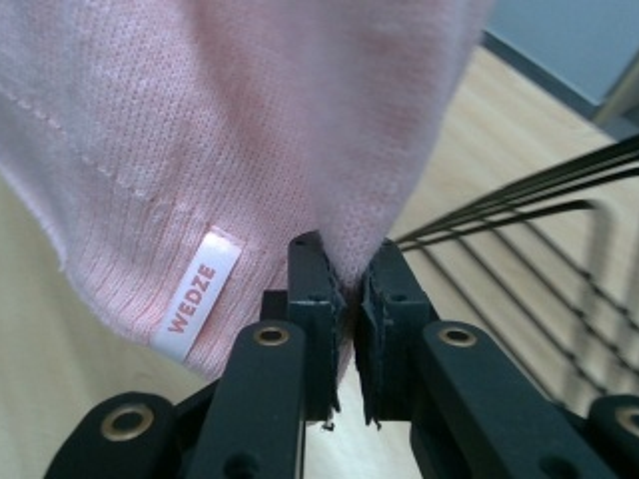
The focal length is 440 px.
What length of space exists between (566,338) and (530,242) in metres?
0.080

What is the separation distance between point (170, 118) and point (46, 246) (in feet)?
0.926

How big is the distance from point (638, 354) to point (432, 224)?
0.541 feet

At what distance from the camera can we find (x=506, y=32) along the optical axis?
146.3cm

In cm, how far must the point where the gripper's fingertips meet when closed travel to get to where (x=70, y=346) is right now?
23.9

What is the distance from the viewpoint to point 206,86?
0.092 metres

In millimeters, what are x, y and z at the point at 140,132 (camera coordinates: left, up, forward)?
(39, 23, 92)

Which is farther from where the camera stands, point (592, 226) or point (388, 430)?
point (592, 226)

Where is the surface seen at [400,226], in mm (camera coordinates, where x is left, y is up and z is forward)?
(-64, 10, 352)

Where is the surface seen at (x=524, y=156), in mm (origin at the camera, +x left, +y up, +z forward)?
(-190, 77, 410)

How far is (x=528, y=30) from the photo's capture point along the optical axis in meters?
1.396

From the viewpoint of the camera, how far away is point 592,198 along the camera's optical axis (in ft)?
1.268

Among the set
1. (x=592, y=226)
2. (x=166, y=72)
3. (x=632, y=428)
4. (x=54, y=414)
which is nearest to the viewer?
(x=632, y=428)

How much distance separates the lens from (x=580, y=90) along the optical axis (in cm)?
135.1

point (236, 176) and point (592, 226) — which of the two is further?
point (592, 226)

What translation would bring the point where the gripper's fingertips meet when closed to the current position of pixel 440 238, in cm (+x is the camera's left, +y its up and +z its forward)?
(-9.1, 0.7, 23.5)

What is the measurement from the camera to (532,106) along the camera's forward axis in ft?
1.487

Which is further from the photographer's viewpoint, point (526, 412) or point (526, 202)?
point (526, 202)

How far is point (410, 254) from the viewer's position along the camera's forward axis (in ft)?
1.105

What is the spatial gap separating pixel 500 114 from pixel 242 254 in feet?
1.365

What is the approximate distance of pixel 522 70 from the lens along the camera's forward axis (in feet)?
4.819

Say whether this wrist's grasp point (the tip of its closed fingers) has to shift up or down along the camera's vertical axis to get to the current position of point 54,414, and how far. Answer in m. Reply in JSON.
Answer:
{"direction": "down", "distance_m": 0.098}

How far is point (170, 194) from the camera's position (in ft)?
0.318

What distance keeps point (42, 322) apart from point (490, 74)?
0.482 meters

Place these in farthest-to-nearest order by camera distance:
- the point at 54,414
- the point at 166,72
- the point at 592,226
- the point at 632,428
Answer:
the point at 592,226 > the point at 54,414 > the point at 166,72 > the point at 632,428

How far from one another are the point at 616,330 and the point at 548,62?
1.346m

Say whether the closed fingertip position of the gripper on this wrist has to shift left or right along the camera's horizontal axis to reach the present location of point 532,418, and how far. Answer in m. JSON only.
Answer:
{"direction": "right", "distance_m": 0.020}
